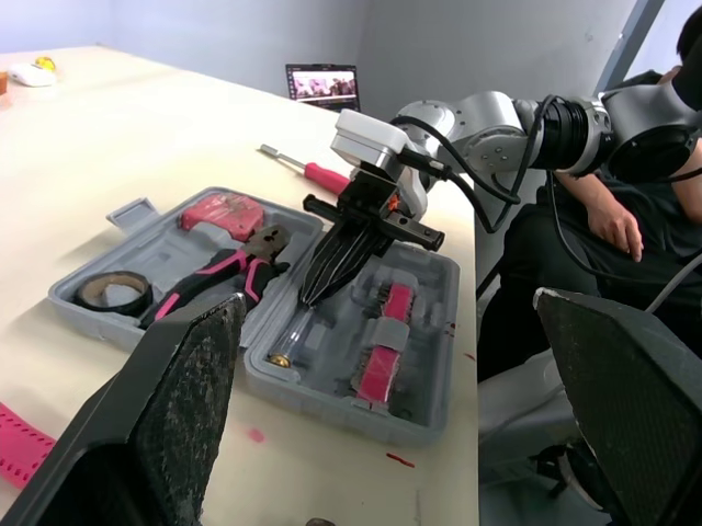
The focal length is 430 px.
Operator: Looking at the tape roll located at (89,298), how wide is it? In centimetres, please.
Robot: 5 cm
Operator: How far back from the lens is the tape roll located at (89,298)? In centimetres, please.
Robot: 26 cm
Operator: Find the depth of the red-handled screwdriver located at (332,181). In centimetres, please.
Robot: 49 cm
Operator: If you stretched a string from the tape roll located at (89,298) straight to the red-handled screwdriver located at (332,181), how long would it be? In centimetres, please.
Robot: 29 cm
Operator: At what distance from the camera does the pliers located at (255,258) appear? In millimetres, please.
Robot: 328 mm
